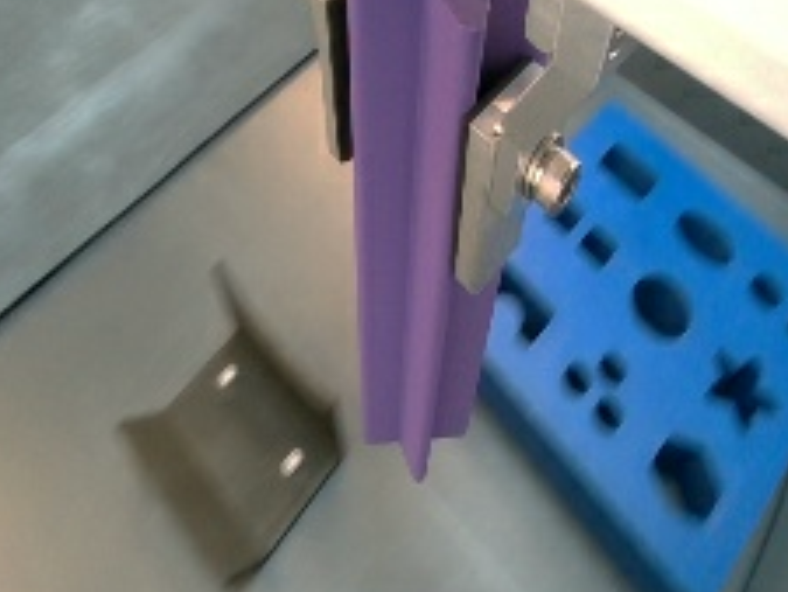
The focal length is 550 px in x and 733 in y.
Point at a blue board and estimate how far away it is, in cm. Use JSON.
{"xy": [660, 352], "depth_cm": 38.4}
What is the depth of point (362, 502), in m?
0.393
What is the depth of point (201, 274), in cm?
47.3
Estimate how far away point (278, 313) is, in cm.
45.8
